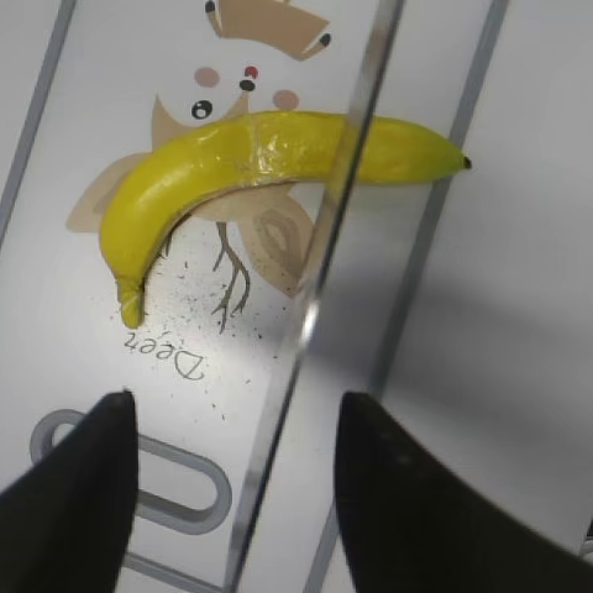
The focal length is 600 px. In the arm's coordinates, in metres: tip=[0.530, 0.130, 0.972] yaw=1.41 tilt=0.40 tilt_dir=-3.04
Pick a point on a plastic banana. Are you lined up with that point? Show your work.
Plastic banana: pixel (273, 147)
Where the gripper would land: (273, 350)
Offset right in the picture: about 0.001 m
Offset up in the picture: about 0.099 m
Picture right, in the arm's axes = (cos(yaw), sin(yaw)) = (cos(1.41), sin(1.41)) = (0.160, 0.987)
Picture up, in the arm's axes = (-sin(yaw), cos(yaw)) = (-0.987, 0.160)
Move = offset right * picture right + offset up * picture up = 0.001 * (0.160, 0.987) + 0.099 * (-0.987, 0.160) = (-0.098, 0.017) m
New position = tip + move = (0.530, 0.130) + (-0.098, 0.017) = (0.432, 0.147) m
Length of the move = sqrt((-0.098)^2 + 0.017^2) = 0.099 m
Lined up (within 0.02 m)? 0.099 >= 0.02, so no
